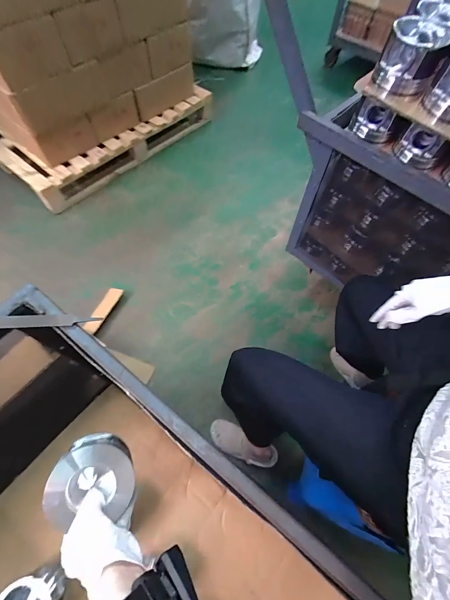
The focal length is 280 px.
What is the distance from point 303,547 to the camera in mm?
310

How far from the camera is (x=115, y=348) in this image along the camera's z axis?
1.111m

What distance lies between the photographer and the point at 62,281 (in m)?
1.397

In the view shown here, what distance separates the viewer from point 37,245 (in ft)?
4.568

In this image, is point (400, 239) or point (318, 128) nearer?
point (318, 128)

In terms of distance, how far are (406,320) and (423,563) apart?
0.359m

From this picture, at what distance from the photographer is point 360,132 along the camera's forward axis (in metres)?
0.712

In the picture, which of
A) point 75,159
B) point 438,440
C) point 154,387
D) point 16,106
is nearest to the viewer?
point 438,440

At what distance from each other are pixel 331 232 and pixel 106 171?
51.31 inches

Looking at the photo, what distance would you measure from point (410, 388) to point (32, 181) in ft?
5.754

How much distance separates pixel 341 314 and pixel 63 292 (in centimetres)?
128.4

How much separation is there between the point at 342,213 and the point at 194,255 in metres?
0.662

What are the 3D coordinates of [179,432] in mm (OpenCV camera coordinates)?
(-61, 181, 373)

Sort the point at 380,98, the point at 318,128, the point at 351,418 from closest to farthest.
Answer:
1. the point at 351,418
2. the point at 380,98
3. the point at 318,128

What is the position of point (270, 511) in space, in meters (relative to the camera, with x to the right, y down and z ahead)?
(0.056, 0.259, 0.329)

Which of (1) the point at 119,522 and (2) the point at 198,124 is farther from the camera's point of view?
(2) the point at 198,124

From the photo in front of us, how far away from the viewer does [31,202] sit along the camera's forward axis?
147.7cm

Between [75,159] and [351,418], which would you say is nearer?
[351,418]

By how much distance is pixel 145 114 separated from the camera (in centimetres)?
167.9

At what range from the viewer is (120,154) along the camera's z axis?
1.591m

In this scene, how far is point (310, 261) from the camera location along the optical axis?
109.1 cm

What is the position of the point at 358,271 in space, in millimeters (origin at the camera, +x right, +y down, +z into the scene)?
(478, -99, 993)

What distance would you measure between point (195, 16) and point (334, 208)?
1693 millimetres
